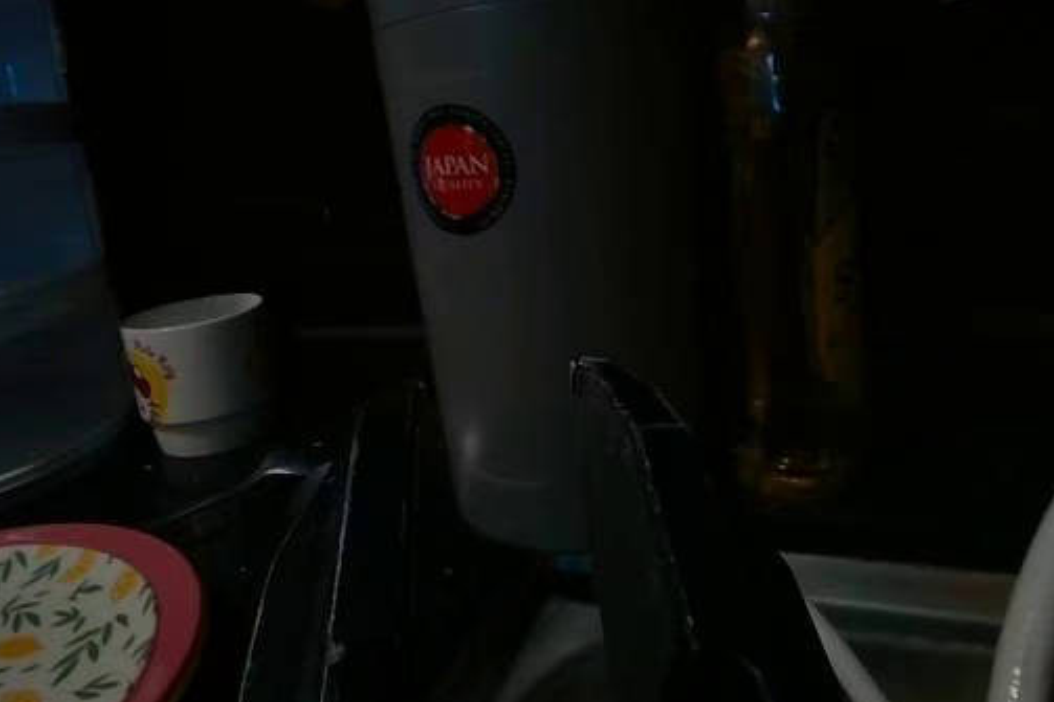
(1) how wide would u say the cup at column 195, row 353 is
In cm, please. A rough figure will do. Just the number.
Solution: 8
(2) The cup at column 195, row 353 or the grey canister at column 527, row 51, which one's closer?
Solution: grey canister
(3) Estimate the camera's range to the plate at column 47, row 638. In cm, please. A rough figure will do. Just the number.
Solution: 30
